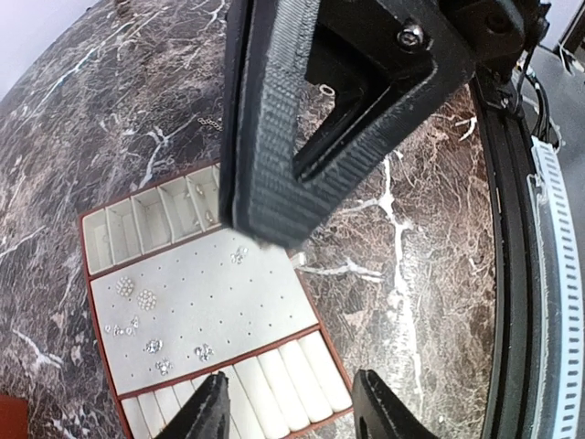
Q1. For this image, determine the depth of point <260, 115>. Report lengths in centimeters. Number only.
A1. 6.2

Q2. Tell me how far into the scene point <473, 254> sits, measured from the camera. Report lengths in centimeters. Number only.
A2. 24.0

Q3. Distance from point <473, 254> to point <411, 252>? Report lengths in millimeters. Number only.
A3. 62

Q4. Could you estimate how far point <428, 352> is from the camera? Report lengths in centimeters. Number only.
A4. 20.6

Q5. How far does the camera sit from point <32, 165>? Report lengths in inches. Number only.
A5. 11.0

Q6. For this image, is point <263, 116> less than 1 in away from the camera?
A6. no

